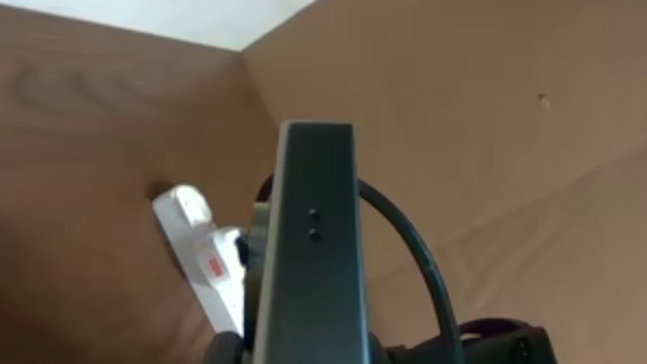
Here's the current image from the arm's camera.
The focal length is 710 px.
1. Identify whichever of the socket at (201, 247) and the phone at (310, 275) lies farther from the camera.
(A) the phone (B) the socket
(B) the socket
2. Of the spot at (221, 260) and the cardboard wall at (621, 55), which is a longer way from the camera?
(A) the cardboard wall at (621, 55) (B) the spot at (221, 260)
(A) the cardboard wall at (621, 55)
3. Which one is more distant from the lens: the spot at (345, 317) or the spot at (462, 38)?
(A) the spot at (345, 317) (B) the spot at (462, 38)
(B) the spot at (462, 38)
